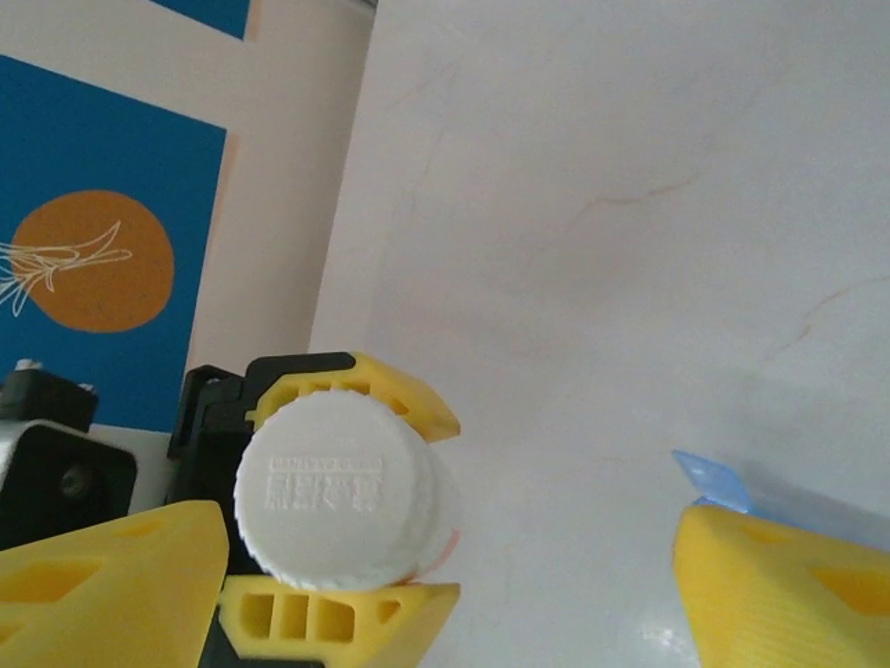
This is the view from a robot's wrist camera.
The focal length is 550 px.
Quick check: fingertips to the white cap, along the approach axis, how far?
around 0.7 inches
The white cap, left of the hand or right of it?
left
